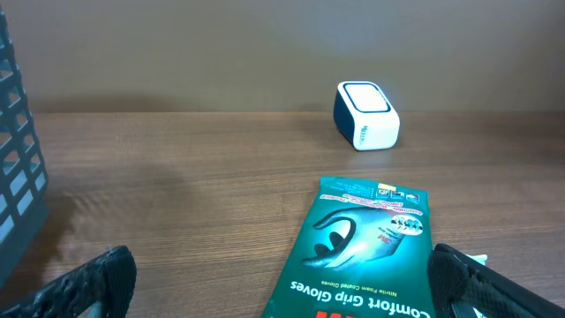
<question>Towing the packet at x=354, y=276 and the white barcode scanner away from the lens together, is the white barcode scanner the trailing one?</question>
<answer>no</answer>
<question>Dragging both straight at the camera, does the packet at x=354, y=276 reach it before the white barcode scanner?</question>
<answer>yes</answer>
